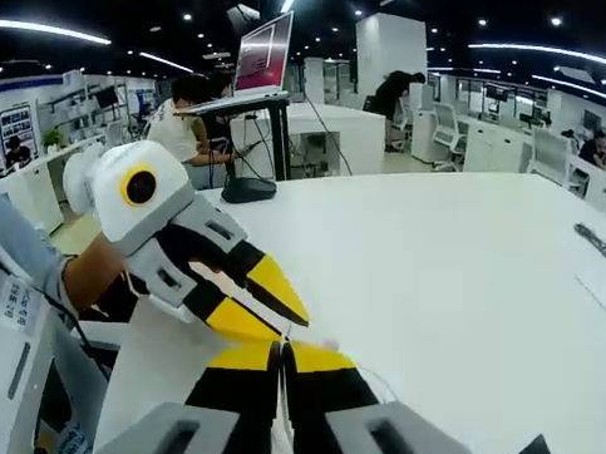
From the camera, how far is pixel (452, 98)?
471.7cm
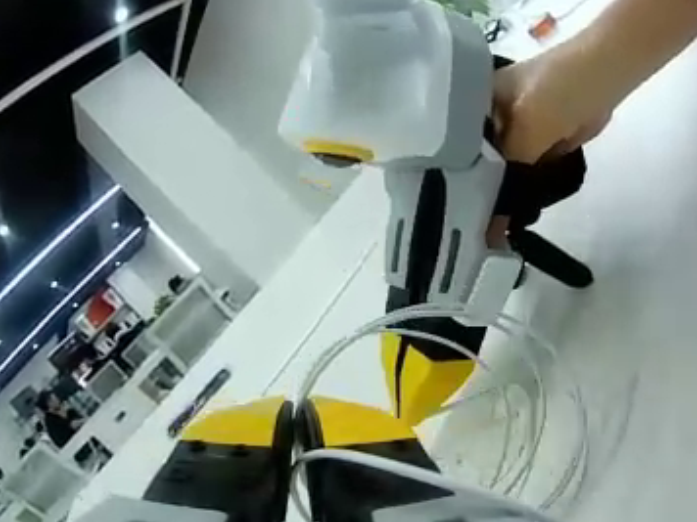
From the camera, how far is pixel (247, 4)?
261.8cm
